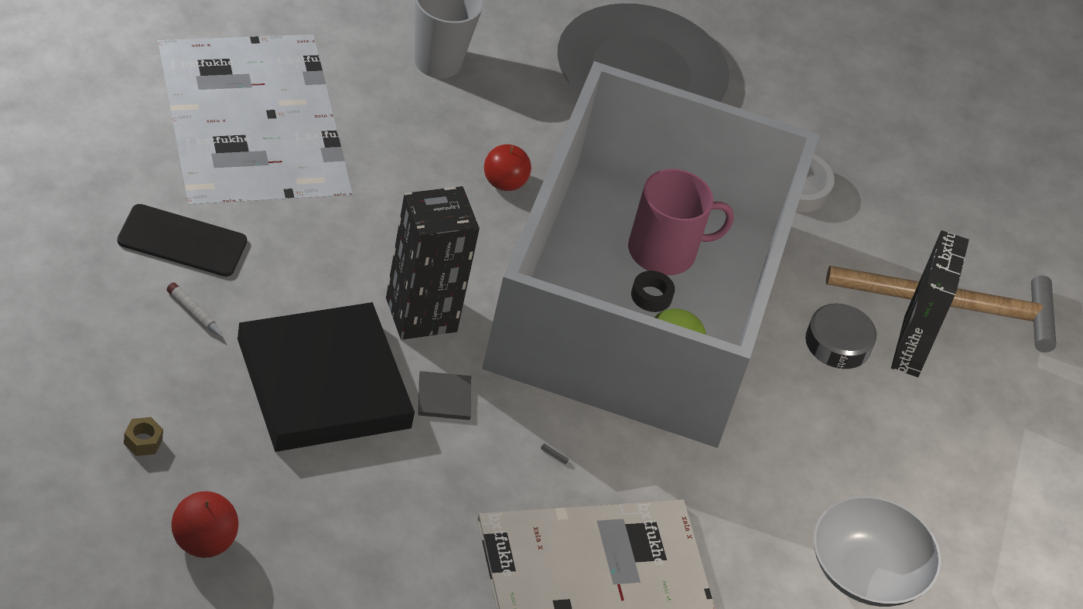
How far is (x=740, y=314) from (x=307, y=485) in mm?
621

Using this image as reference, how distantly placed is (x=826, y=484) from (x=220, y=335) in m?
0.75

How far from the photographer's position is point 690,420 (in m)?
2.87

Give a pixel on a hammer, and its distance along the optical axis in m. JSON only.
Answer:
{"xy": [965, 300], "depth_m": 3.094}

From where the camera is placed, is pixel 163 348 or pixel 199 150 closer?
pixel 163 348

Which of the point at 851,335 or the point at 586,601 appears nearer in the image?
the point at 586,601

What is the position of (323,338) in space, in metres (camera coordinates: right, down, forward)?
(-0.259, 0.041, 2.862)

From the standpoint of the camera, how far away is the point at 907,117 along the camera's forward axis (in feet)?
10.94

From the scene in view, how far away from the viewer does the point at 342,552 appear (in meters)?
2.71

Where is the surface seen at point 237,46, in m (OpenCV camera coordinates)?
(-0.405, -0.344, 3.209)

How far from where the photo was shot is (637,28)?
3.35 meters

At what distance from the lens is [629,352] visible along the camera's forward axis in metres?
2.82

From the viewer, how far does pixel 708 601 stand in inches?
107.38

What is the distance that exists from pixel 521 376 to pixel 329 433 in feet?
0.84

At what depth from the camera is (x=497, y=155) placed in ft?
10.11

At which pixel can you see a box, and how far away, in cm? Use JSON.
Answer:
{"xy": [325, 376], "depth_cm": 282.4}

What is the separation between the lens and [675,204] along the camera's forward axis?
3085 millimetres

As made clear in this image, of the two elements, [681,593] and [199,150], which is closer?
[681,593]

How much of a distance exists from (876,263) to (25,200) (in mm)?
1090
